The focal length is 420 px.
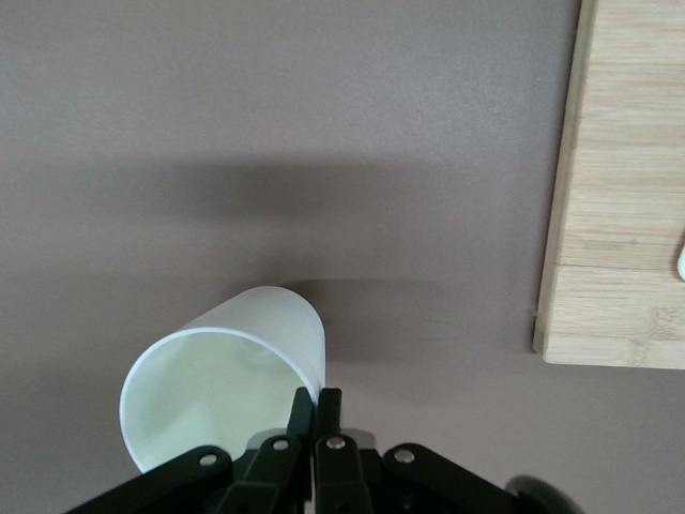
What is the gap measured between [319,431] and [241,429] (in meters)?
0.08

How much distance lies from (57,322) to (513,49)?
0.29 meters

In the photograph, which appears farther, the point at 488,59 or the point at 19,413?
the point at 19,413

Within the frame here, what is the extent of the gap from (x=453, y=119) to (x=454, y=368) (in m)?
0.14

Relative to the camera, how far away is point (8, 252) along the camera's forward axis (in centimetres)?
23.0

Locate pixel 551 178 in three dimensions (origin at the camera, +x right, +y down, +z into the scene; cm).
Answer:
(10.3, -4.0, 20.6)

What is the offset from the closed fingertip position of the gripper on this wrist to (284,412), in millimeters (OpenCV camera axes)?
(-19, 17, 41)

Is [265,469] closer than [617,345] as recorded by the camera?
Yes

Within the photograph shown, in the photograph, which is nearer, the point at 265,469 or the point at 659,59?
the point at 265,469

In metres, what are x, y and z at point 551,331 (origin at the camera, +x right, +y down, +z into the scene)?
(0.108, 0.038, 0.215)

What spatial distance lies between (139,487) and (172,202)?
15.3cm

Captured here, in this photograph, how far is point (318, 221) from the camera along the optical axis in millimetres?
217

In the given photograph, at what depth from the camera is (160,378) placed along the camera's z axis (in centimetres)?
16.7

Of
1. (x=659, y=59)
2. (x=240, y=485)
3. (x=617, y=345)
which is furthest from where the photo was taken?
(x=617, y=345)

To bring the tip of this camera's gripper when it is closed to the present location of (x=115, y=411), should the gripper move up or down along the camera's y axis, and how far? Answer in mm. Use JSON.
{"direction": "down", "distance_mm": 35}

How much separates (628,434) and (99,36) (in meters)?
0.36

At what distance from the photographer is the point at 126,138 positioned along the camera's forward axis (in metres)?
0.21

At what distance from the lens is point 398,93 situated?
20.0cm

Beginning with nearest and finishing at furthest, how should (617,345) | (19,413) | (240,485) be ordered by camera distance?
1. (240,485)
2. (617,345)
3. (19,413)

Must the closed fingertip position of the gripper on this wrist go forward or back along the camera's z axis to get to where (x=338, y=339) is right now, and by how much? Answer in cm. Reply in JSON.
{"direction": "forward", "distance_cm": 7.1}

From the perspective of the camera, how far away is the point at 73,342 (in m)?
0.24

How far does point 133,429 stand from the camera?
152 millimetres

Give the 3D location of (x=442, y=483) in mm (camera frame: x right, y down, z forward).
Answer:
(23, 53, 97)

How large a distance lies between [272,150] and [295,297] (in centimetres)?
7.7

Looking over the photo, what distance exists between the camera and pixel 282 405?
209mm

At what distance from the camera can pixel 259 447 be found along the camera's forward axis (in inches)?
4.87

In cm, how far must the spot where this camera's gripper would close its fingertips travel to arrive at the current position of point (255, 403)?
5.7
